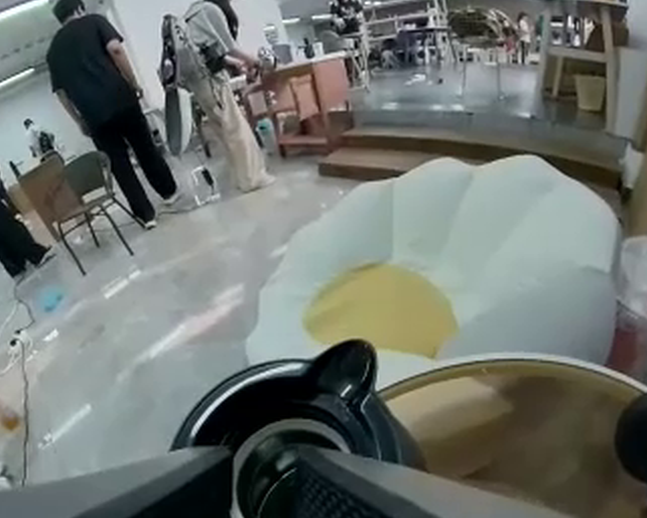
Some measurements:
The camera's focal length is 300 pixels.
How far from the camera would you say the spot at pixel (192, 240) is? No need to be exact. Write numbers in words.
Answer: one thousand seven hundred seventeen millimetres
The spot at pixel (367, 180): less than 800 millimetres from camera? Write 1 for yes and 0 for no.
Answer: 0
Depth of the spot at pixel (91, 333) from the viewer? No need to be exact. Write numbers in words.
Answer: one thousand one hundred fifty-six millimetres
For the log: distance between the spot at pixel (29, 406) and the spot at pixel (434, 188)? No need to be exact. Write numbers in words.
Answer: one thousand seven hundred thirty-eight millimetres
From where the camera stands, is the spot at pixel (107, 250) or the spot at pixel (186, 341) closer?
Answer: the spot at pixel (186, 341)
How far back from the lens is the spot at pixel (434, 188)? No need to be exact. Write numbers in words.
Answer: eight hundred eighty-two millimetres
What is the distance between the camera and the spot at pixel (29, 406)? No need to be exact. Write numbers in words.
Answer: eight hundred twenty-four millimetres
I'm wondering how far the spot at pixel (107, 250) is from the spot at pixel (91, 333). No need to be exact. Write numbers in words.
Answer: nine hundred seventy-three millimetres
